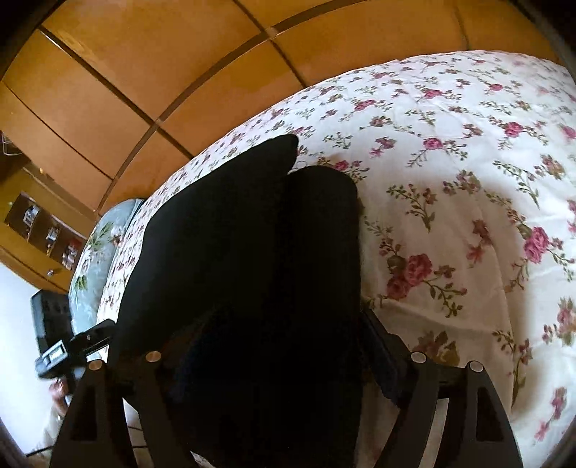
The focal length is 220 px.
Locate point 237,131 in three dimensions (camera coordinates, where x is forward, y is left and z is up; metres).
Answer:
(0.408, 0.104, 0.248)

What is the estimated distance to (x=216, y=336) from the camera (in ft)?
0.345

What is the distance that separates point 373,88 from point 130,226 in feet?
2.524

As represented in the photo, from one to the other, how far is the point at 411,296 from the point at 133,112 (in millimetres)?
708

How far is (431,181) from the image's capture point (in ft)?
0.413

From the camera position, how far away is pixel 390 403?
81 mm

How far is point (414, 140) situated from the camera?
0.149m

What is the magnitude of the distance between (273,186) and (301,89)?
1.184 ft

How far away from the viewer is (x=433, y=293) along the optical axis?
9.6 cm

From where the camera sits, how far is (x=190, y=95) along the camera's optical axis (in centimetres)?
39.4

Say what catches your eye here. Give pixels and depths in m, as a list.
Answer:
- pale blue floral pillow (97, 252): 0.586 m
- pants (251, 233): 0.147 m

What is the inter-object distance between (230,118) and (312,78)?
0.716 feet

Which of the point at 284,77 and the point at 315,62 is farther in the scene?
the point at 284,77

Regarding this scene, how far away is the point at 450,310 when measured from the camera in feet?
0.283

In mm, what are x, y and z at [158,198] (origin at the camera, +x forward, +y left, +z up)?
(541, 367, 148)

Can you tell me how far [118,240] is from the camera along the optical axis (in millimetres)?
629

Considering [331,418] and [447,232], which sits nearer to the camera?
[331,418]

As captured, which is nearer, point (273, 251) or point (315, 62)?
point (273, 251)
